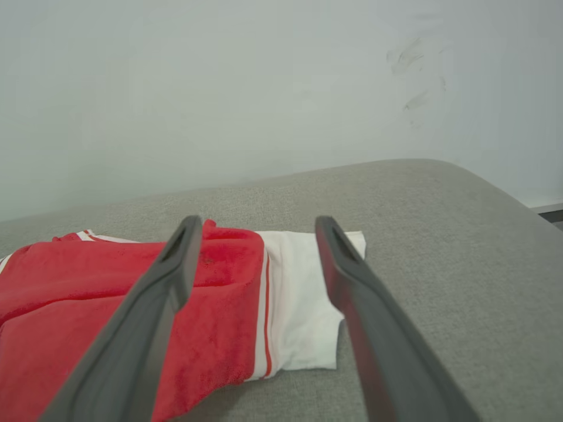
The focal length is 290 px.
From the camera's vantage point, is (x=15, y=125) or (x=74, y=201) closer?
(x=15, y=125)

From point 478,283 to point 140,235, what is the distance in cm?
32.1

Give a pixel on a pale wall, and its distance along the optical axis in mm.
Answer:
(173, 88), 491 mm

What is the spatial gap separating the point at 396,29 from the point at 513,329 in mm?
491

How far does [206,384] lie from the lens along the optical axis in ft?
0.499

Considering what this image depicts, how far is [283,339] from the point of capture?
0.644 ft

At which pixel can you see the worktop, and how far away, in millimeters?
(466, 263), 251 millimeters

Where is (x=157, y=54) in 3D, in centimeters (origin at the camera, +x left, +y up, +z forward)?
(20.9, 26.6, 45.9)

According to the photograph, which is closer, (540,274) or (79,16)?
(540,274)

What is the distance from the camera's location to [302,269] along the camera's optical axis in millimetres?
237

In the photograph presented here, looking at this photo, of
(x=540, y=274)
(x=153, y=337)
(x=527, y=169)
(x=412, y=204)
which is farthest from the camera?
(x=527, y=169)

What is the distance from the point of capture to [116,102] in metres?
0.487

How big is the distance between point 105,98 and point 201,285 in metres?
0.461

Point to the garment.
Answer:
[56, 316]

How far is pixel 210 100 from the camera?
0.511 metres

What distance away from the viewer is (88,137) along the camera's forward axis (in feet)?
1.678

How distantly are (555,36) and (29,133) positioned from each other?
1006 millimetres

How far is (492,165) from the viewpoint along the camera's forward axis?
671mm

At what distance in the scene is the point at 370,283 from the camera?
0.081 m

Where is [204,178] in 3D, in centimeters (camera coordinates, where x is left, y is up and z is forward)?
(16.2, 6.9, 59.1)
